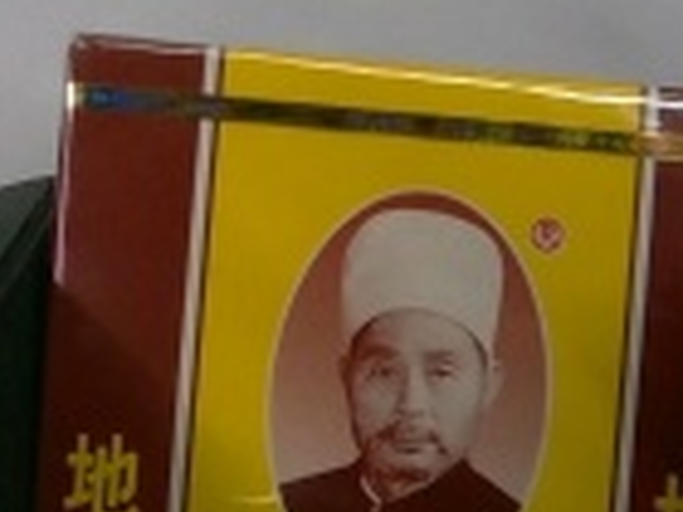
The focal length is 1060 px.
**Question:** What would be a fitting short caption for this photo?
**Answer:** Yellow and maroon box with an oval portrait

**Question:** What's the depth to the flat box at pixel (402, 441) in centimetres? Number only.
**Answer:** 8.3

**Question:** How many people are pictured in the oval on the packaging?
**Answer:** There is one person pictured.

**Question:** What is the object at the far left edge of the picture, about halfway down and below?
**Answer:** A dark, blackish-green object

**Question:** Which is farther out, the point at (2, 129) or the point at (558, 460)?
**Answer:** point at (2, 129)

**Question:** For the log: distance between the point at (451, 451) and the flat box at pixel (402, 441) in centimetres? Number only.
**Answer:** 0.4

